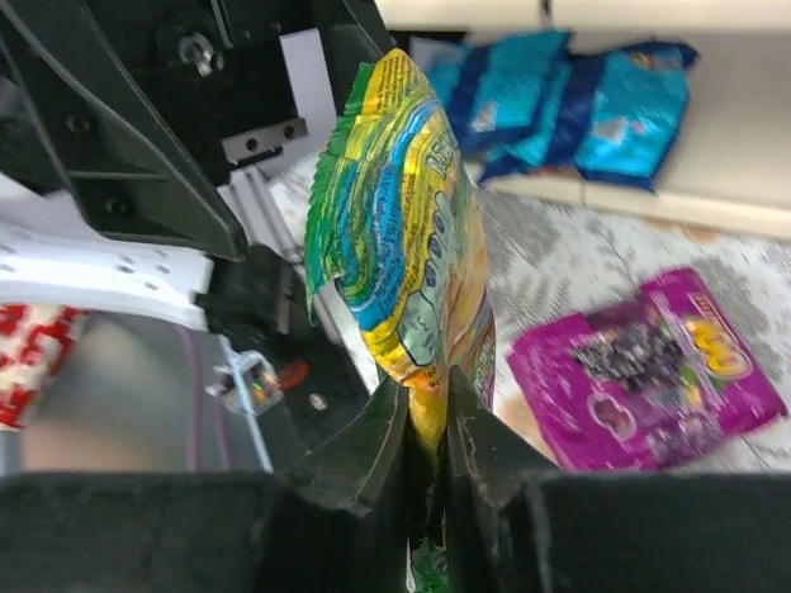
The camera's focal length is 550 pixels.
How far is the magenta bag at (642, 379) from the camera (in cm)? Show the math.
Actual size ≈ 15.6 cm
Opposite edges: (540, 428), (736, 335)
Apparent size = √((736 - 540)² + (428 - 335)²) = 217 px
Distance = focal length × actual size / apparent size = 550 × 15.6 / 217 = 39.5 cm
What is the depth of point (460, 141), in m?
0.57
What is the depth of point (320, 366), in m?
0.57
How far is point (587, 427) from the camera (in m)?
0.40
